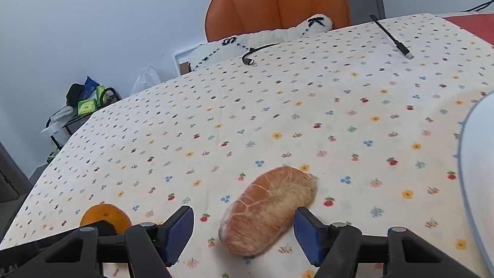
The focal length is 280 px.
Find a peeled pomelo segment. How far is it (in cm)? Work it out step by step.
Position in the image: (267, 210)
Opposite edges: (245, 189), (288, 229)
Apparent size = sqrt((288 - 245)^2 + (229 - 189)^2) = 59 px
Physical size: about 3.6 cm
Depth = focal length * physical size / apparent size = 280 * 3.6 / 59 = 17.1 cm
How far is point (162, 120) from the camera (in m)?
0.362
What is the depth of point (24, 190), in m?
2.123
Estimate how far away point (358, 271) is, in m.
0.118
